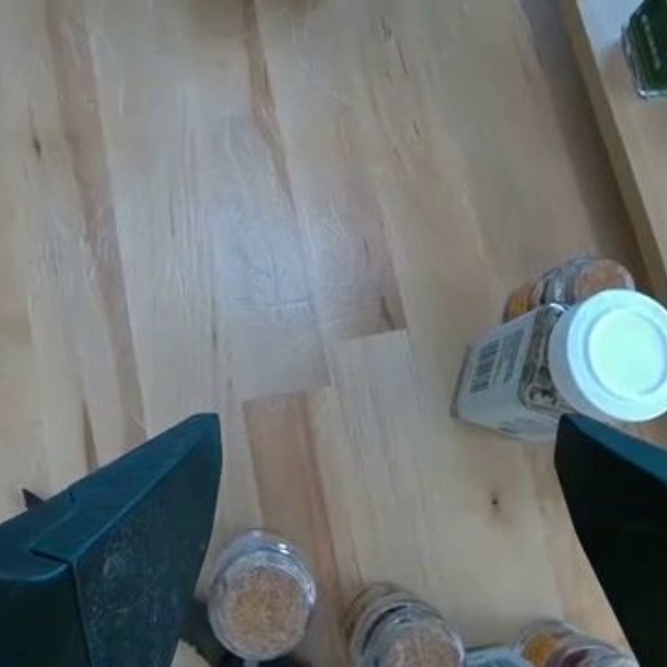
Q1. Measuring horizontal pixel position from the image's left edge, is the spice jar at 264,586 farther from that edge than the round white plastic jar cap at 617,354? Return JSON.
A1. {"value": "no"}

Q2. Is more or less of the round white plastic jar cap at 617,354 found on the photo's left half than on its right half? Return JSON.
A2. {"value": "less"}

Q3. With a dark bar growing down from the image's top, would the round white plastic jar cap at 617,354 stay uncovered longer than the spice jar at 264,586? Return JSON.
A3. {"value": "no"}

